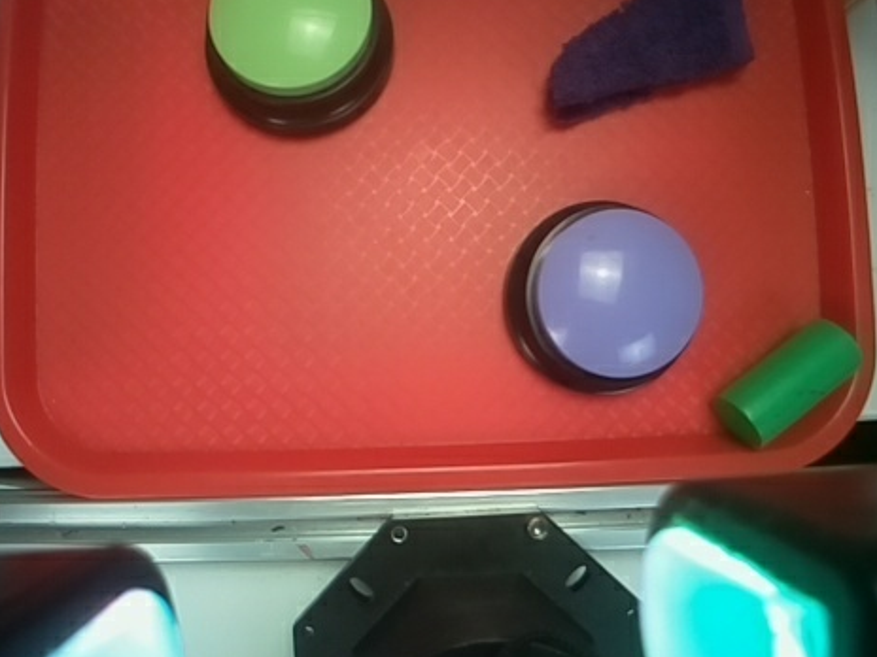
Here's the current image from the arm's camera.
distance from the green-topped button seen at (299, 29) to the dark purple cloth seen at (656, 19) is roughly 16.3 centimeters
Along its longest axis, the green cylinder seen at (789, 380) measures 7.1 centimeters.
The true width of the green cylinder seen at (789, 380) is 3.1 centimeters.
